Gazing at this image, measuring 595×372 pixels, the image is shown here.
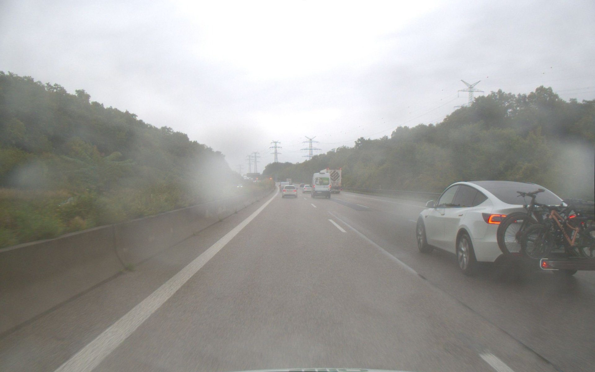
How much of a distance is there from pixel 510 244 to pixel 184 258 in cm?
642

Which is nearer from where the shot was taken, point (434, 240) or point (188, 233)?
point (434, 240)

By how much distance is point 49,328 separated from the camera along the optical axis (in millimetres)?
5316

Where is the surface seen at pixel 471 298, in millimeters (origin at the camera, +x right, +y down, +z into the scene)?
(2321, 1504, 6850)

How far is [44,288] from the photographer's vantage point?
19.3 ft

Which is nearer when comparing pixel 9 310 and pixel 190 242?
pixel 9 310

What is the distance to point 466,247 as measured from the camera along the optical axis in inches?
345

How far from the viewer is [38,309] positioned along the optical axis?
219 inches

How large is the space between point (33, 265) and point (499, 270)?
5902 millimetres

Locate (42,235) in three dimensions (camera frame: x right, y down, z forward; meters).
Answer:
(-3.35, 0.65, 6.46)

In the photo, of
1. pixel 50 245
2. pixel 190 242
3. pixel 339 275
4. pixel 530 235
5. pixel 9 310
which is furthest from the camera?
pixel 190 242

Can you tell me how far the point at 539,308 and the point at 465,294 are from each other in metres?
0.96

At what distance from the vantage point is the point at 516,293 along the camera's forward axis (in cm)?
677

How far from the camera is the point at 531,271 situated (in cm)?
672

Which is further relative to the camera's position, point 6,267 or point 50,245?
point 50,245

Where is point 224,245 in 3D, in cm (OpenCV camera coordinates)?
(-197, 150, 1265)

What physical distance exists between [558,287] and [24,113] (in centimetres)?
8656

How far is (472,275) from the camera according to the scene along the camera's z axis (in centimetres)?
856

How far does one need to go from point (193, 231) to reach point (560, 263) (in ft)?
34.6

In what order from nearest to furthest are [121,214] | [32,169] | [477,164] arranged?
[121,214]
[477,164]
[32,169]

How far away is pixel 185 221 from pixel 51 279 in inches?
320

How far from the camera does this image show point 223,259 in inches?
399

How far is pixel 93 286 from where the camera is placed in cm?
714
